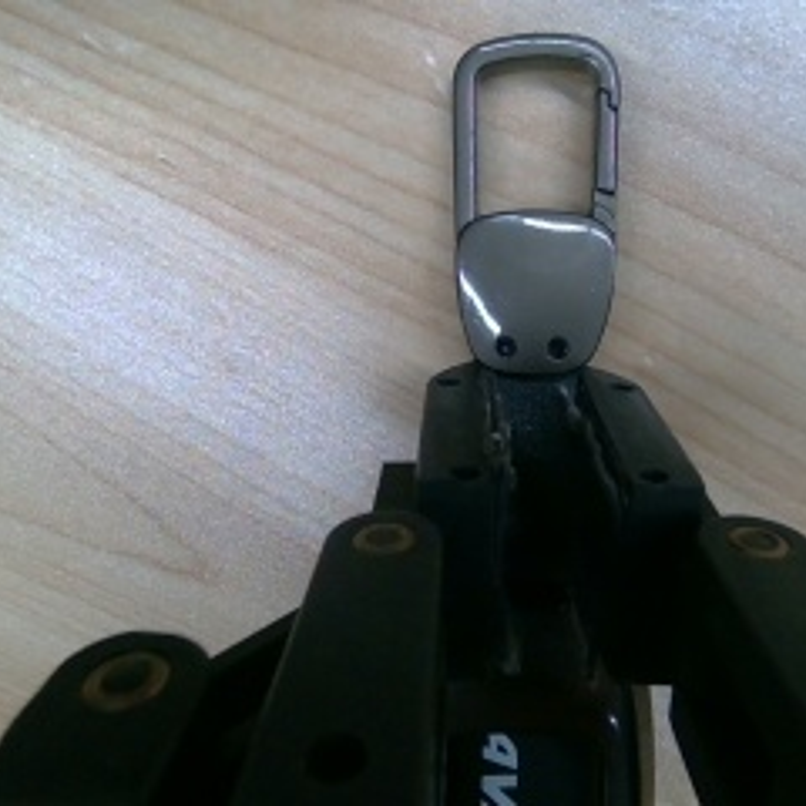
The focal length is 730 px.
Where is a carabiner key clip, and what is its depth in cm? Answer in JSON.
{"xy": [535, 256], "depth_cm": 8.2}
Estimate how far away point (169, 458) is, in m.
0.109
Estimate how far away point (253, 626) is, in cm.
11.5
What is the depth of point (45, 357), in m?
0.106
